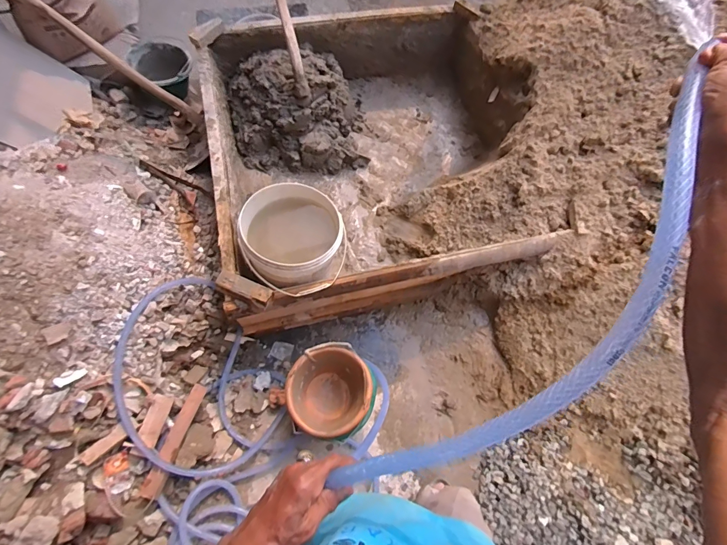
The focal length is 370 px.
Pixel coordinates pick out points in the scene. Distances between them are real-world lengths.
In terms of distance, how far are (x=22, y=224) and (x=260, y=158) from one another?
0.820 meters

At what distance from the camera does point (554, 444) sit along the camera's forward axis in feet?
3.782

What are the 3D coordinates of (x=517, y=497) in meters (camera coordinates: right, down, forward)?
(0.467, 0.685, 1.134)

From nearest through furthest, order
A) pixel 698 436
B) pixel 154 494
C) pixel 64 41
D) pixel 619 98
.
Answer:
1. pixel 698 436
2. pixel 154 494
3. pixel 619 98
4. pixel 64 41

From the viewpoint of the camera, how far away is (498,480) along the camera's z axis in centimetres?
117.3

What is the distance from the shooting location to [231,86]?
1.560 meters

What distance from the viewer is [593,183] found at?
1.225 metres

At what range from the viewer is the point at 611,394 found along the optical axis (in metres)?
1.132

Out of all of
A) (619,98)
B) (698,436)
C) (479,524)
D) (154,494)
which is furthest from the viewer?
(619,98)

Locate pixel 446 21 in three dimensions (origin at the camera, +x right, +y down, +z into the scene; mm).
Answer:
(365, -1105, 1643)

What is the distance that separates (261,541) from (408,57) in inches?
75.29

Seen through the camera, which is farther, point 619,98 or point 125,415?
point 619,98

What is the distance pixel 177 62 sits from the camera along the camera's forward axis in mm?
1659

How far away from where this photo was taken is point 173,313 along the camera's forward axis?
120.2 cm

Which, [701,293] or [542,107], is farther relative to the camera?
[542,107]

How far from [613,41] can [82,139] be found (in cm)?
182.6

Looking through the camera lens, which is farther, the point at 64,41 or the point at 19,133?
the point at 64,41

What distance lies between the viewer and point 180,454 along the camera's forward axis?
109.1cm

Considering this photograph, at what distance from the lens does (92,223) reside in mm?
1131

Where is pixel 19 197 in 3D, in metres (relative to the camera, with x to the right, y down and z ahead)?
(-0.974, -0.211, 1.057)

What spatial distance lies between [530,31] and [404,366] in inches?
51.65

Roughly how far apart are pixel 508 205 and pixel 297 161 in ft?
2.825

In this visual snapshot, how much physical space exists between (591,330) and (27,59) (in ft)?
6.838
